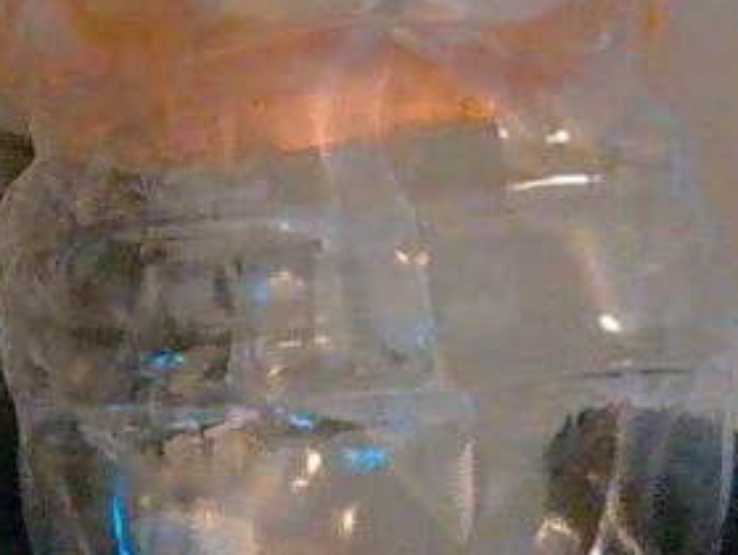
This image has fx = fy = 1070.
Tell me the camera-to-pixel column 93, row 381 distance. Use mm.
70 mm
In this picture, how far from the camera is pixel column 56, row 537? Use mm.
69 mm
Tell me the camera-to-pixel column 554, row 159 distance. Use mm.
75 mm
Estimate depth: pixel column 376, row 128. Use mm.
72 mm
